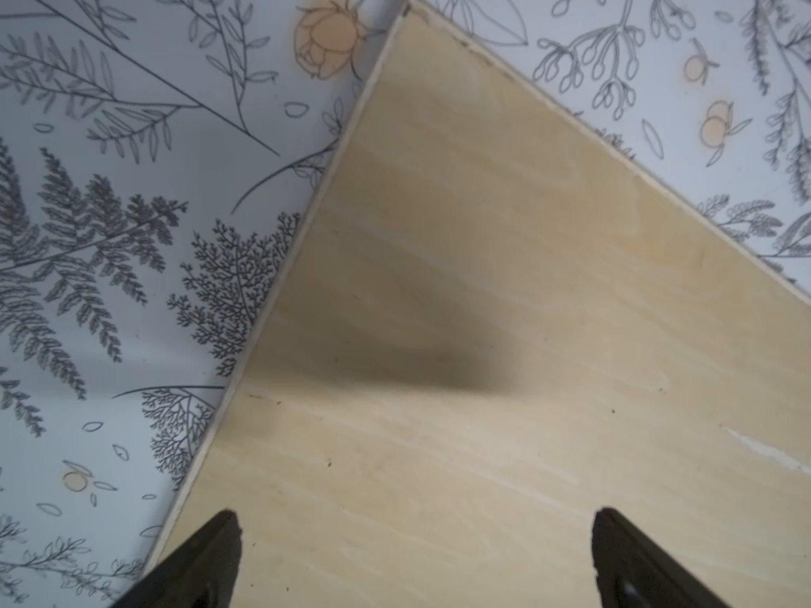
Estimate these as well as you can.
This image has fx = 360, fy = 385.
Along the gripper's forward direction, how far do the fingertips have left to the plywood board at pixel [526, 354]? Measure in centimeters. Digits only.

5.2

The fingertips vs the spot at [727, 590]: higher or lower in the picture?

higher

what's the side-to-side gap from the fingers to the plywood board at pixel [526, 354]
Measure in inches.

1.7 right

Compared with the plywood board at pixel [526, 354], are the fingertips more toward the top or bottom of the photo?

bottom

